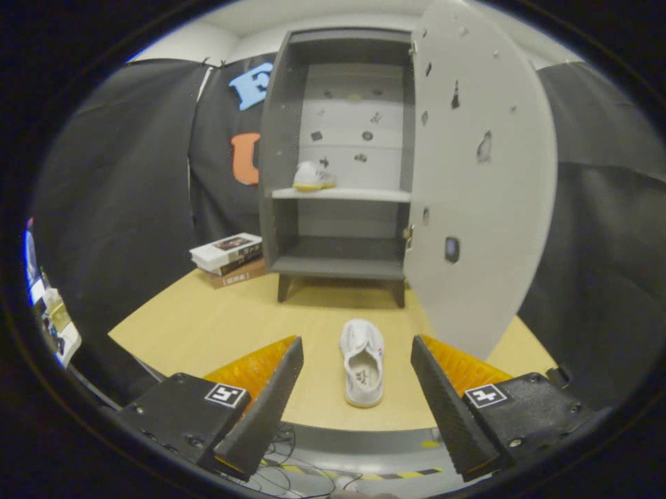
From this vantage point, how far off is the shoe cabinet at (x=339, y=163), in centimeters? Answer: I'd say 69.9 cm.
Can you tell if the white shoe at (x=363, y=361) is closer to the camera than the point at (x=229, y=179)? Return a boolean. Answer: true
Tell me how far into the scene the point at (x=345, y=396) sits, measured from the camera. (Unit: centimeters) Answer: Roughly 30.0 cm.
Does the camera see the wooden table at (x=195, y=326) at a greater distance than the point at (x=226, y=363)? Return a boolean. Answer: true
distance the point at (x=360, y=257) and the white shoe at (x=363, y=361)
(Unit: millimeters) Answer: approx 357 mm
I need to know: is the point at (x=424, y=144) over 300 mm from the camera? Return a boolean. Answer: true
